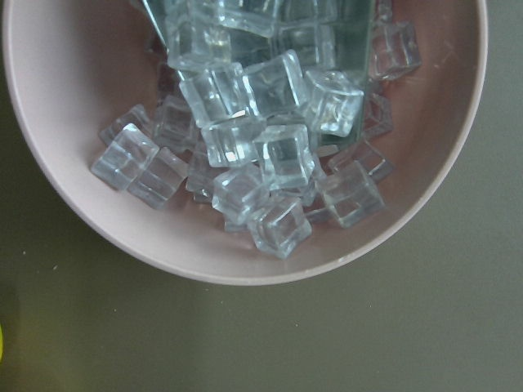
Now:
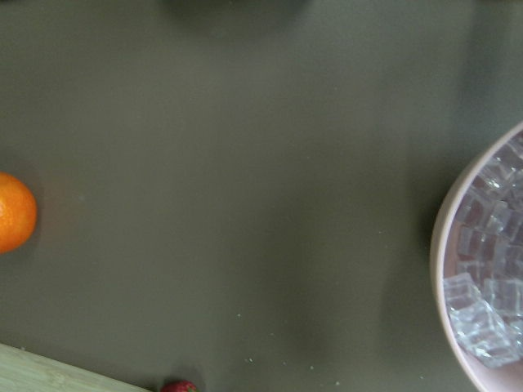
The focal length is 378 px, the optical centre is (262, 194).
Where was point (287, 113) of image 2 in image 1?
out of view
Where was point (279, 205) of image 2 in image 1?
out of view
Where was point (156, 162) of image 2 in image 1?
out of view
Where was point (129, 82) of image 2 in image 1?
out of view
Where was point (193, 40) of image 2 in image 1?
out of view
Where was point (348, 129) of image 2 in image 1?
out of view
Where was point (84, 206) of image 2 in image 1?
out of view
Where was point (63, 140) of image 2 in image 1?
out of view
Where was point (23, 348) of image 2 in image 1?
out of view
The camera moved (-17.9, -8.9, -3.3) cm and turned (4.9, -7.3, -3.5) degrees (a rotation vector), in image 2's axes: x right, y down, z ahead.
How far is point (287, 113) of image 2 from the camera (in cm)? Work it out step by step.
Match in image 1: out of view, so can't triangulate
Depth ≈ 31.1 cm
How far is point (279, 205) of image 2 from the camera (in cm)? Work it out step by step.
Match in image 1: out of view, so can't triangulate
Depth ≈ 31.6 cm
